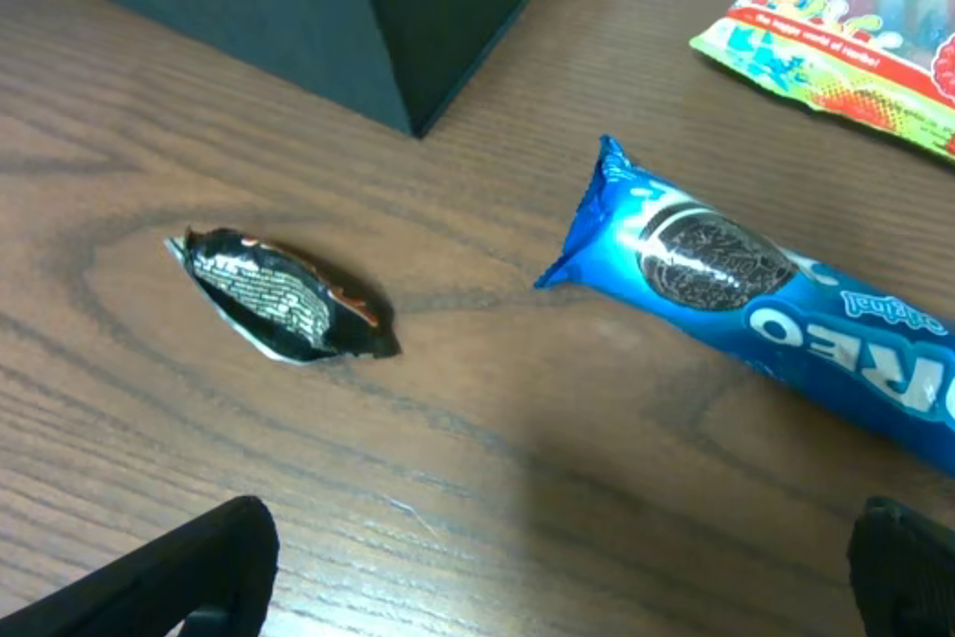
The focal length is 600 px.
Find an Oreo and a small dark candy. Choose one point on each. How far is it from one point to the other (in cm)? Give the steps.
Oreo: at (858, 348), depth ≈ 16.8 cm
Small dark candy: at (282, 297), depth ≈ 19.1 cm
Offset across the image ≈ 17.5 cm
Depth offset = 19.1 - 16.8 = 2.3 cm
Straight-line distance = √(offset across the image² + depth offset²) = √(17.5² + 2.3²) = 17.7 cm
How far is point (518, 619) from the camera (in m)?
0.18
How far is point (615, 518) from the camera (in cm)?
19.2
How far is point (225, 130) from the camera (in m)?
0.25
